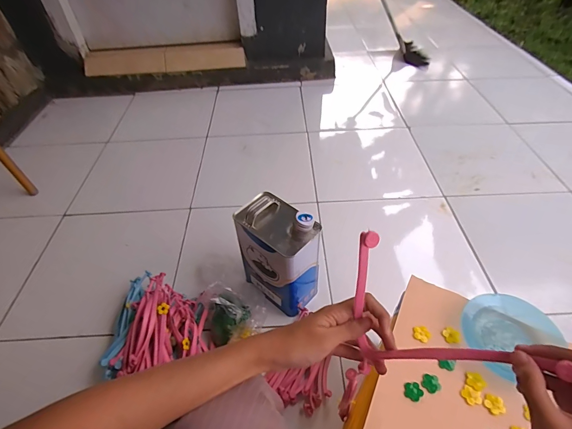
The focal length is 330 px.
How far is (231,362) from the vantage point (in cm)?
29.7

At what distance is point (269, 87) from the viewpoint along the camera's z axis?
1.48 metres

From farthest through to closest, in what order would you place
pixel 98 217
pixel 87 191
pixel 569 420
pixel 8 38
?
pixel 8 38, pixel 87 191, pixel 98 217, pixel 569 420

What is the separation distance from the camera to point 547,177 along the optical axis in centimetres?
99.5

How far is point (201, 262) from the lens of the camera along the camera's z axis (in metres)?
0.83

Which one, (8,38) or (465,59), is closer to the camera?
(8,38)

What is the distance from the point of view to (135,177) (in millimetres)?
1215

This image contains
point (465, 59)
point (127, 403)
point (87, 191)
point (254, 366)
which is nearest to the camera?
point (127, 403)

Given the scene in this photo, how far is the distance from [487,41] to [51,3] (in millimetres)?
2181

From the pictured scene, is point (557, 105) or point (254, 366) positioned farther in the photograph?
point (557, 105)

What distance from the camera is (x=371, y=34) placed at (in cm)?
204.0

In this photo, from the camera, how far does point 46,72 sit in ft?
4.59

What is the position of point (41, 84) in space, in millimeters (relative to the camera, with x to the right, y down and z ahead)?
(-1035, -550, 1383)

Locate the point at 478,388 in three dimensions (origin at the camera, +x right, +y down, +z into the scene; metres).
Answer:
(0.251, 0.227, 0.426)

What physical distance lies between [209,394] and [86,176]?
1.09 meters

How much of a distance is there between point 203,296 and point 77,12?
1.31m

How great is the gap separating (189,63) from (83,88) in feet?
1.58

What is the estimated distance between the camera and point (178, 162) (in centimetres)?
129.0

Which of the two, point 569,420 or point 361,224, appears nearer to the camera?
point 569,420

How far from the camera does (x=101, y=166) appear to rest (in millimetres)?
1159

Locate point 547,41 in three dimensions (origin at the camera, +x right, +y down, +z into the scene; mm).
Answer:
(1694, -1123, 2120)

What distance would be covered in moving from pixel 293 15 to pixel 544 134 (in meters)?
1.08

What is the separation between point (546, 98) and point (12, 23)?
7.173 feet
